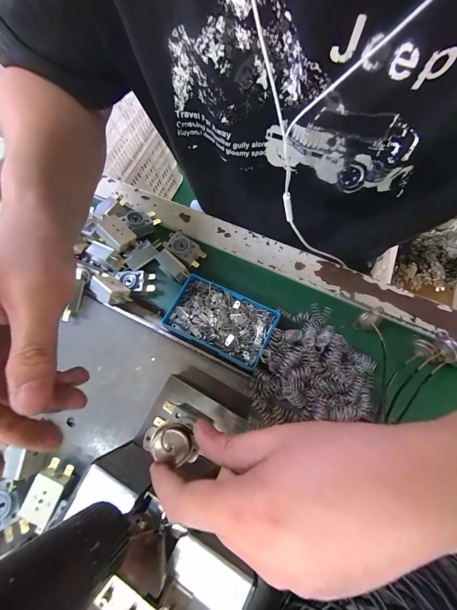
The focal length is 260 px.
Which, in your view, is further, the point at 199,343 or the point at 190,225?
the point at 190,225

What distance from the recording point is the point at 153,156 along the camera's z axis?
1.00m

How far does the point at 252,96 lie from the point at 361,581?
0.30 meters

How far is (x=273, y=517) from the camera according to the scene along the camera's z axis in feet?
0.37

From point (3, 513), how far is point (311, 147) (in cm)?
41.7

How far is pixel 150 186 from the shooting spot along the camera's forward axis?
1055mm

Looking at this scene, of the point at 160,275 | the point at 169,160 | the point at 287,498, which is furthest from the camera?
the point at 169,160

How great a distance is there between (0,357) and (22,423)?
4.3cm

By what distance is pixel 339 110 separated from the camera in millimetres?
183

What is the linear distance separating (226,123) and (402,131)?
135mm

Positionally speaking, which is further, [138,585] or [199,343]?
[199,343]

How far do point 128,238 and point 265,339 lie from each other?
0.658 ft

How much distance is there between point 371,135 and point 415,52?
49 millimetres

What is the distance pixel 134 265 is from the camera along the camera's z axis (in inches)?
12.60

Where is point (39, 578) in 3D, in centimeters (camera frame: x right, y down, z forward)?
(-6.9, 10.0, 9.5)

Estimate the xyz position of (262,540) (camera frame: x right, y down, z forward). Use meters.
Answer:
(0.015, 0.102, 0.112)

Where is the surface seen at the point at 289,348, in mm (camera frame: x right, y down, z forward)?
(62, 45, 264)

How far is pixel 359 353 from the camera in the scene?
27.4 cm

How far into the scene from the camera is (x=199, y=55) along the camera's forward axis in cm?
18.7

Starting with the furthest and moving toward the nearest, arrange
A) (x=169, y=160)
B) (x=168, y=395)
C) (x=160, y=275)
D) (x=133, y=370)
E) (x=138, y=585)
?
(x=169, y=160), (x=160, y=275), (x=133, y=370), (x=168, y=395), (x=138, y=585)

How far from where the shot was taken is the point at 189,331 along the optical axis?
290mm

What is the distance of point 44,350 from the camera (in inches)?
5.22

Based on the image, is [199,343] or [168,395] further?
[199,343]
